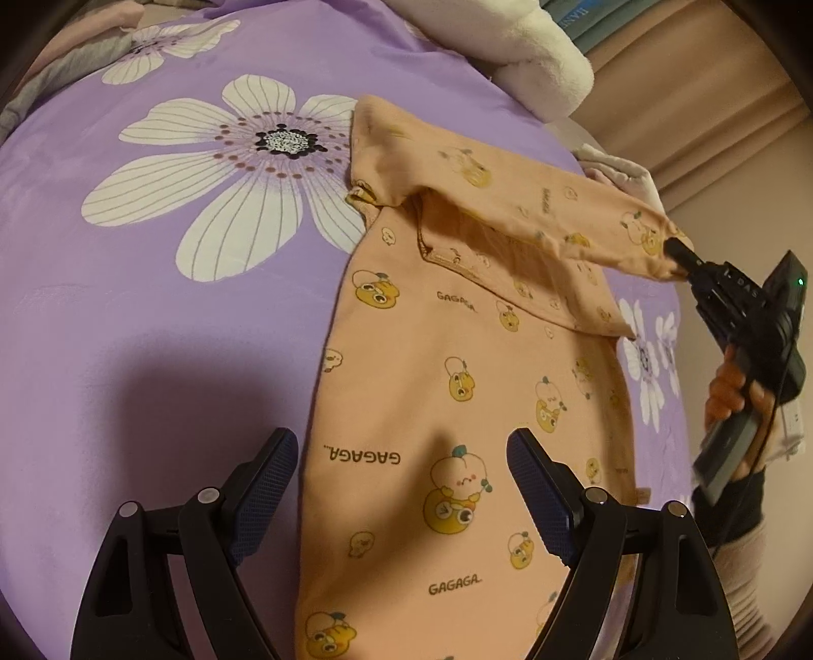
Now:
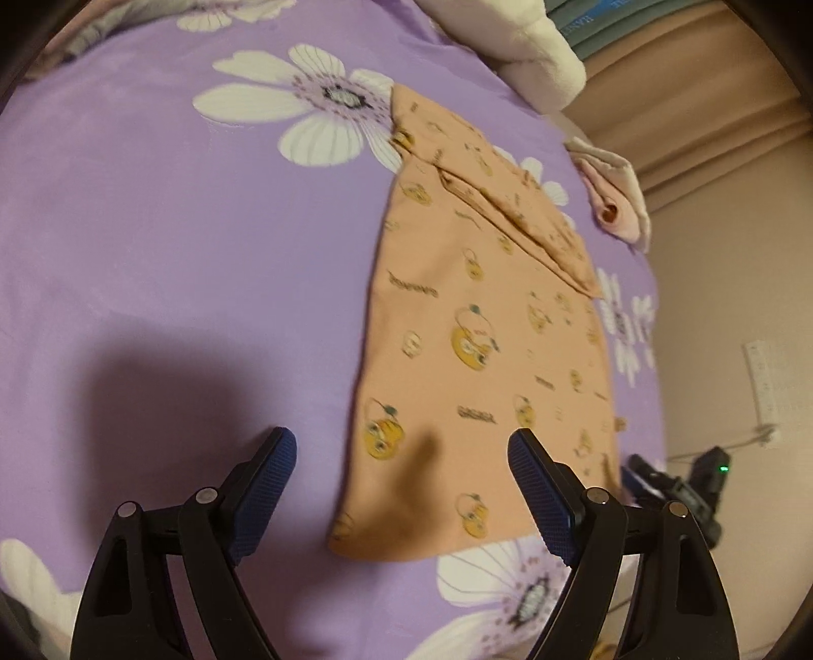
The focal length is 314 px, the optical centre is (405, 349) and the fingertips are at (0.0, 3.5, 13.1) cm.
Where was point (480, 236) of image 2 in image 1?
[473, 319]
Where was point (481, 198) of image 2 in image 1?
[472, 259]
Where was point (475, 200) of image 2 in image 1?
[465, 265]
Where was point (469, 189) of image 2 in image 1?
[455, 249]
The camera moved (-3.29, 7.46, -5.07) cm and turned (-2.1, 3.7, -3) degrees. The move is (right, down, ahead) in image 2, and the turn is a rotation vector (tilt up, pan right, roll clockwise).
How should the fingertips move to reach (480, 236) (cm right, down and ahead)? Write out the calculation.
In image 1: (473, 319)
Lens distortion: too large to triangulate
Depth by eye ≈ 25.5 cm
Right of the camera ≈ 6.6 cm
Down from the camera ≈ -9.8 cm
Offset = (right, down, depth) - fingertips = (6.6, -9.8, 25.5) - (0.0, 3.5, 13.1) = (6.6, -13.3, 12.4) cm
Would the fingertips close on that exact spot? no
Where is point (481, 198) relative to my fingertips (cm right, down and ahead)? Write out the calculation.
In image 1: (472, 259)
Lens distortion: too large to triangulate
Depth by eye ≈ 27.2 cm
Right of the camera ≈ 7.4 cm
Down from the camera ≈ -14.5 cm
Offset = (right, down, depth) - fingertips = (7.4, -14.5, 27.2) - (0.0, 3.5, 13.1) = (7.4, -18.0, 14.1) cm
Would the fingertips close on that exact spot? no
